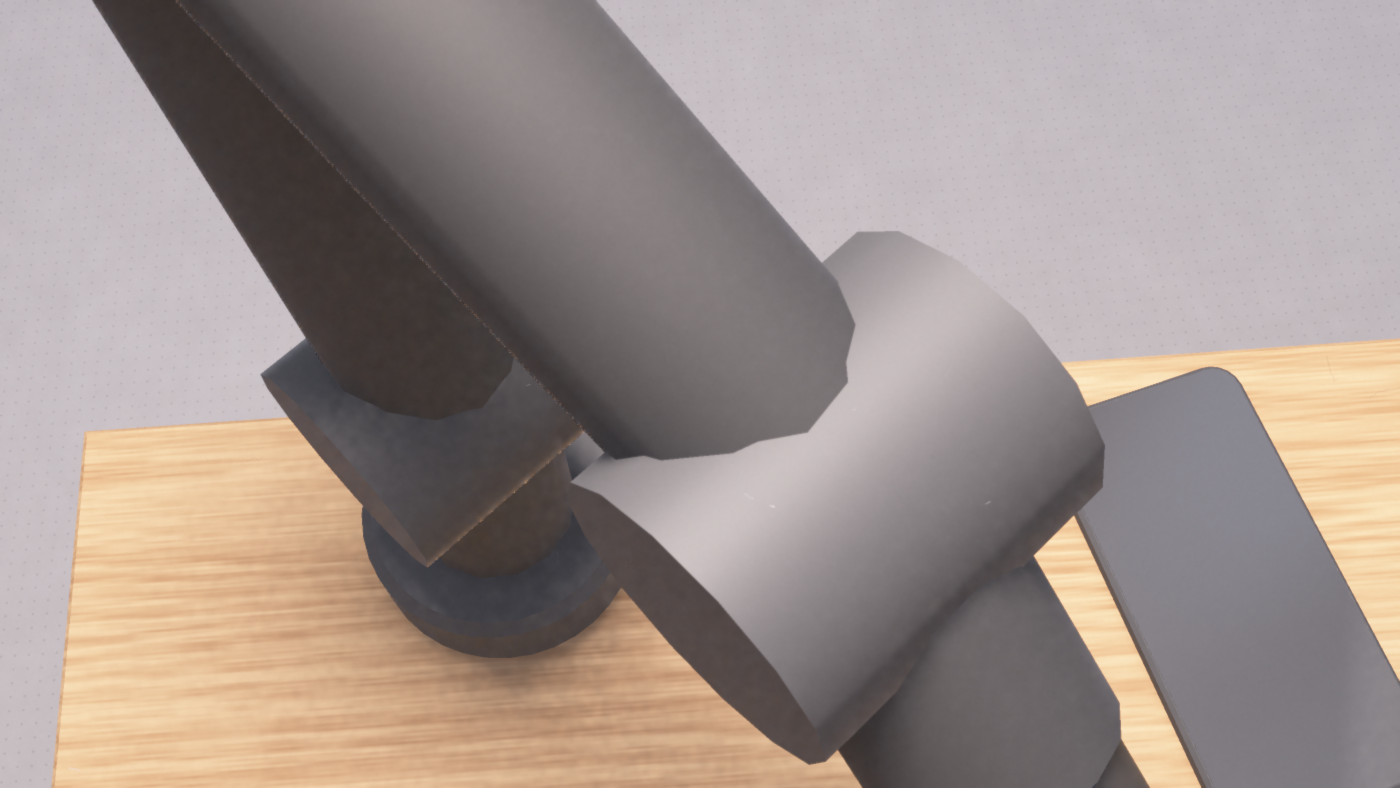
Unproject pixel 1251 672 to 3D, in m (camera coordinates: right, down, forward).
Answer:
(0.188, 0.095, 0.551)

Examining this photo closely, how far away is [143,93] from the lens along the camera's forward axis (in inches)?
61.97

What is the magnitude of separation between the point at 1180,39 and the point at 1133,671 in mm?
1153

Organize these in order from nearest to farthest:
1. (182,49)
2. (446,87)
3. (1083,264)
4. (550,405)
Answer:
(446,87)
(182,49)
(550,405)
(1083,264)

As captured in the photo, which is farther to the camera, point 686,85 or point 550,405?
point 686,85

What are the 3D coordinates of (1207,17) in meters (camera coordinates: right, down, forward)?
(0.499, -0.370, 1.586)

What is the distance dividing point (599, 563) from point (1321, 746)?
0.250m

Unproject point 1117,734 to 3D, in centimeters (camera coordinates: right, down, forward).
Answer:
(8.2, 6.7, 31.9)

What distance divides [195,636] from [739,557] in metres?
0.355

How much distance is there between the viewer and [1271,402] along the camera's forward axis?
1.971ft

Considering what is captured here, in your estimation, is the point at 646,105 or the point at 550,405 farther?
the point at 550,405

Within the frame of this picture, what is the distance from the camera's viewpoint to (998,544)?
294mm

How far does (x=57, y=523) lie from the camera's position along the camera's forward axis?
139.5 centimetres

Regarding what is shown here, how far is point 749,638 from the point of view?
0.273 m

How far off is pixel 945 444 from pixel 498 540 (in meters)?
0.251

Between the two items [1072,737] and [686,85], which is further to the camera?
[686,85]

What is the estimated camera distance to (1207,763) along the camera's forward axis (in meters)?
0.539

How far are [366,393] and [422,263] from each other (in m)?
0.055

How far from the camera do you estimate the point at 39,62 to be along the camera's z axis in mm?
1591

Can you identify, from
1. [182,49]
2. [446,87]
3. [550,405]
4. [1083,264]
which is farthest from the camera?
[1083,264]

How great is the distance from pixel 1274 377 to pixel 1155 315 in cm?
87.6

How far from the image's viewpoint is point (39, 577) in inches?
54.16

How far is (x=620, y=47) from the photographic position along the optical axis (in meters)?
0.280
